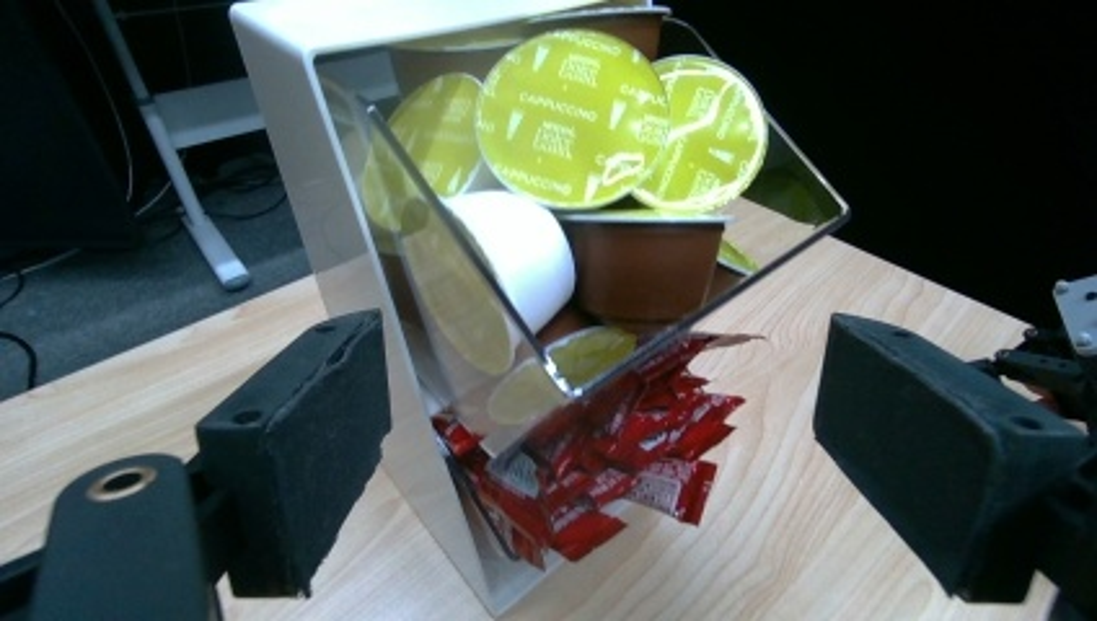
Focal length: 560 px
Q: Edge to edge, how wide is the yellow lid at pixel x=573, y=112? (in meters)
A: 0.052
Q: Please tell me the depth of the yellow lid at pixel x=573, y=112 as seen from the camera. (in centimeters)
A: 15.3
